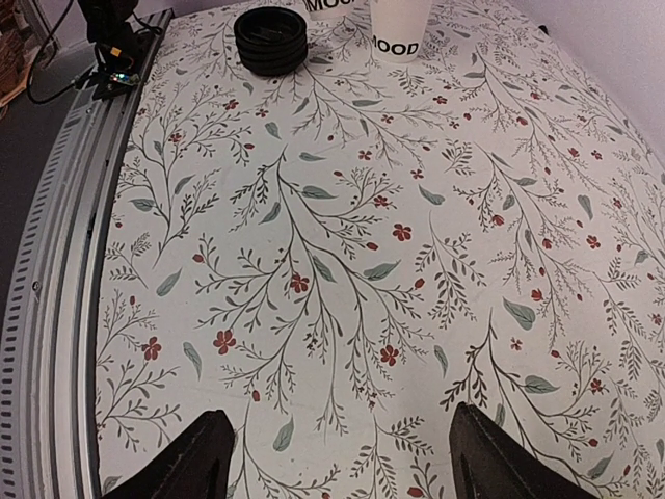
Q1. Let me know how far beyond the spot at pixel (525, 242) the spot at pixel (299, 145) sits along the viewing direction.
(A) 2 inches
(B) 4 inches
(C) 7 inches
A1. (A) 2 inches

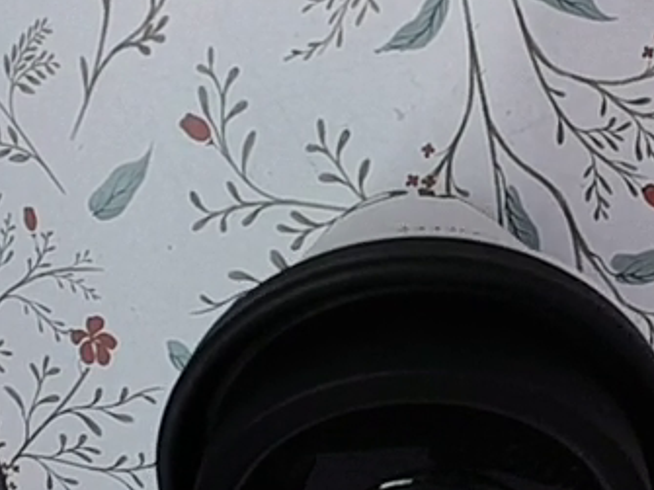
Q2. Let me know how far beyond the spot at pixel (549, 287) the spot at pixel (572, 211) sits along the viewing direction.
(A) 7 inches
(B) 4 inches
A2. (B) 4 inches

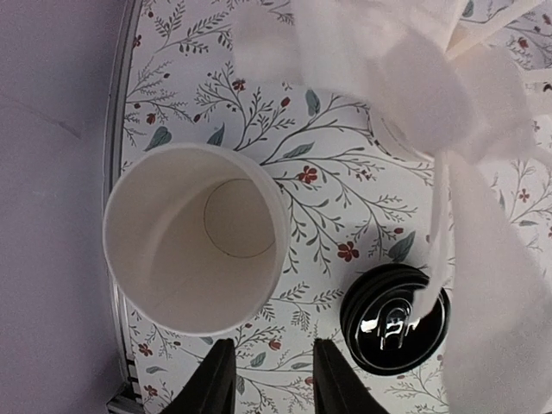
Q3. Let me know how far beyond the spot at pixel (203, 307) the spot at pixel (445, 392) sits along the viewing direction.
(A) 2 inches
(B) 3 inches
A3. (B) 3 inches

